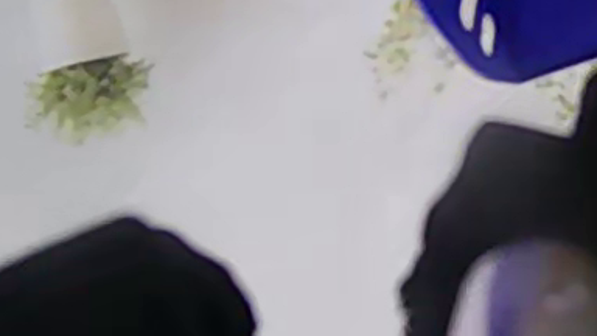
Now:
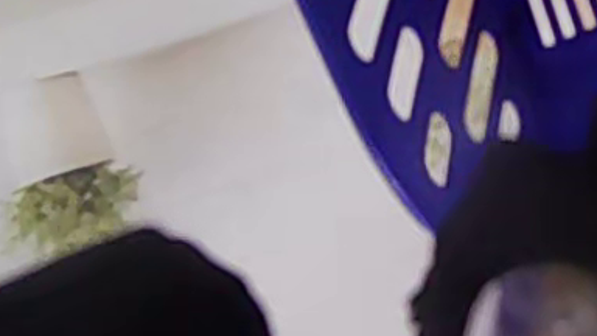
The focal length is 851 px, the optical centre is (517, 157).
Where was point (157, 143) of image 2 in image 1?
[169, 43]
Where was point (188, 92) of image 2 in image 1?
[193, 1]
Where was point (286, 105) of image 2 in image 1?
[276, 15]
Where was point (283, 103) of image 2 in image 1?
[273, 14]
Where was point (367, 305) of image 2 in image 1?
[335, 179]
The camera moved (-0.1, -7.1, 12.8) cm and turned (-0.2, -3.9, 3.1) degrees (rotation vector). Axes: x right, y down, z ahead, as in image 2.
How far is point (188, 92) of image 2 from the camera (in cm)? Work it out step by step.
Match in image 1: (193, 1)
Lens distortion: small
Corrected for the turn = (193, 1) rotated by (0.2, 3.9, -3.1) degrees = (250, 17)
Shift in y = 17 - 92 = -75 px
Pixels from centre = 17 - 157 = -140 px
Depth = (focal length * move down - pixels from centre * move ahead) / shift = (851 * (-7.1) - (-140) * 12.8) / (-75) = (-6042.1 - (-1792)) / (-75) = -4250.1 / (-75) = 56.7 cm
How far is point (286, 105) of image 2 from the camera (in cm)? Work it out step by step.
Match in image 1: (276, 15)
Lens distortion: small
Corrected for the turn = (276, 15) rotated by (0.2, 3.9, -3.1) degrees = (330, 26)
Shift in y = 26 - 105 = -79 px
Pixels from centre = 26 - 157 = -131 px
Depth = (focal length * move down - pixels from centre * move ahead) / shift = (851 * (-7.1) - (-131) * 12.8) / (-79) = (-6042.1 - (-1676.8)) / (-79) = -4365.3 / (-79) = 55.3 cm
